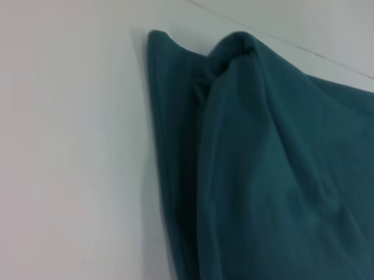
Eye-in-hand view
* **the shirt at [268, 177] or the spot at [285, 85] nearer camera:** The shirt at [268, 177]
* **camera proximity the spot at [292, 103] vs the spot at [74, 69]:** The spot at [74, 69]
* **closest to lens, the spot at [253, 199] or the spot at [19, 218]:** The spot at [19, 218]
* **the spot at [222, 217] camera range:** 22.9 centimeters
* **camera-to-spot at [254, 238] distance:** 22.9 centimeters
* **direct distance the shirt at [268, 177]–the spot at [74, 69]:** 14.9 centimeters
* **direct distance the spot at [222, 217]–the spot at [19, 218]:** 11.4 centimeters
